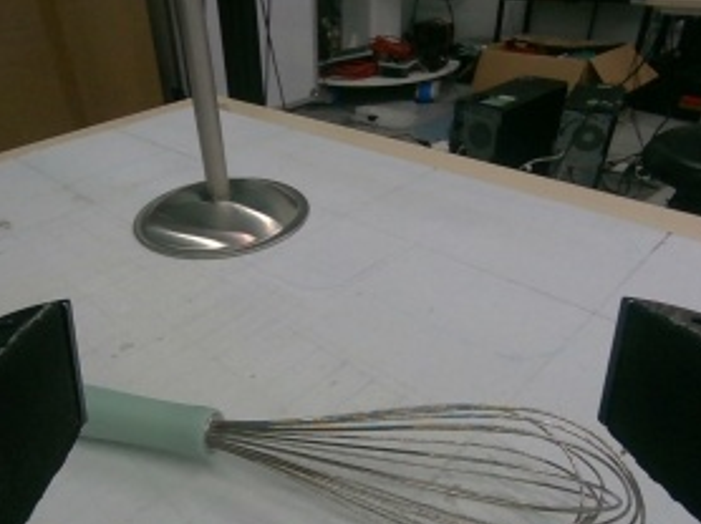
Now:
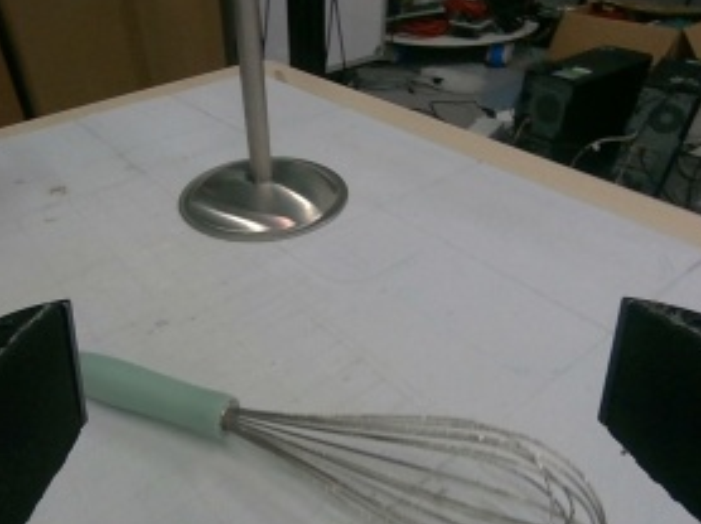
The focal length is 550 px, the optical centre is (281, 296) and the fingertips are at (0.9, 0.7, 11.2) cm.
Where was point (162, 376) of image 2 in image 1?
[134, 396]
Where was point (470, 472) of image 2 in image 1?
[483, 461]
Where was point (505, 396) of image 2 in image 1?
[505, 380]
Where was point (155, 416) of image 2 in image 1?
[129, 442]
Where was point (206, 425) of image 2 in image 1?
[188, 443]
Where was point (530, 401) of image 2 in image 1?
[528, 385]
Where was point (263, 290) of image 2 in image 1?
[232, 305]
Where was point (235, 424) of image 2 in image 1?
[221, 439]
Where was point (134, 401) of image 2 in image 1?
[106, 428]
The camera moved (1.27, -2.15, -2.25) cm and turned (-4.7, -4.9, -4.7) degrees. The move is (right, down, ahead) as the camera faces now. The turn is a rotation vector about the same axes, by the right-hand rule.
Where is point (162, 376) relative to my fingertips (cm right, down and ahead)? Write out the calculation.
In image 1: (134, 396)
Lens distortion: small
Without the rotation = (134, 396) rotated by (4.7, 4.9, 4.7) degrees = (179, 338)
Disparity in y = 338 - 376 = -38 px
Pixels from centre = 338 - 296 = 42 px
Depth = (focal length * move down - pixels from centre * move ahead) / disparity = (550 * (-2.15) - 42 * (-2.25)) / (-38) = (-1182.5 - (-94.5)) / (-38) = -1088 / (-38) = 28.6 cm
Right of the camera = (x - centre x) * depth / focal length = (162 - 281) * 28.6 / 550 = -6.2 cm
Down from the camera = (y - centre y) * depth / focal length = (376 - 296) * 28.6 / 550 = 4.2 cm
From the fingertips = (right, down, depth) - fingertips = (-6.2, 4.2, 28.6) - (0.9, 0.7, 11.2) = (-7.1, 3.5, 17.4) cm
Between the fingers? no
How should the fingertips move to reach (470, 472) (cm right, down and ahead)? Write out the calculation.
In image 1: (483, 461)
Lens distortion: small
Without the rotation = (483, 461) rotated by (4.7, 4.9, 4.7) degrees = (520, 436)
Disparity in x = 520 - 470 = 50 px
Pixels from centre = 520 - 281 = 239 px
Depth = (focal length * move right - pixels from centre * move ahead) / disparity = (550 * 1.27 - 239 * (-2.25)) / 50 = (698.5 - (-537.75)) / 50 = 1236.25 / 50 = 24.7 cm
Right of the camera = (x - centre x) * depth / focal length = (470 - 281) * 24.7 / 550 = 8.5 cm
Down from the camera = (y - centre y) * depth / focal length = (472 - 296) * 24.7 / 550 = 7.9 cm
From the fingertips = (right, down, depth) - fingertips = (8.5, 7.9, 24.7) - (0.9, 0.7, 11.2) = (7.6, 7.2, 13.5) cm
Between the fingers? no
